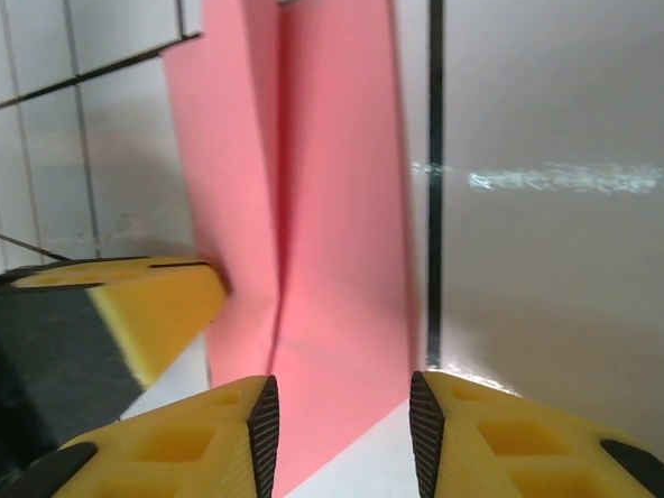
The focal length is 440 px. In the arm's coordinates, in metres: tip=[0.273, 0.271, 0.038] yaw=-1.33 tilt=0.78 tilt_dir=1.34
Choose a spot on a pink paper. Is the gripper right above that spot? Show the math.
Pink paper: pixel (298, 197)
Going straight down, the gripper lands at: (414, 356)
Offset right in the picture ~ -0.038 m
Offset up in the picture ~ 0.039 m
Picture right, in the arm's axes = (cos(yaw), sin(yaw)) = (cos(-1.33), sin(-1.33)) = (0.238, -0.971)
Picture up, in the arm's axes = (-sin(yaw), cos(yaw)) = (0.971, 0.238)
Move = offset right * picture right + offset up * picture up = -0.038 * (0.238, -0.971) + 0.039 * (0.971, 0.238) = (0.029, 0.046) m
Target = tip + move = (0.273, 0.271) + (0.029, 0.046) = (0.302, 0.317) m
Length of the move = sqrt(0.029**2 + 0.046**2) = 0.054 m
Lined up (within 0.02 m)? 0.054 >= 0.02, so no
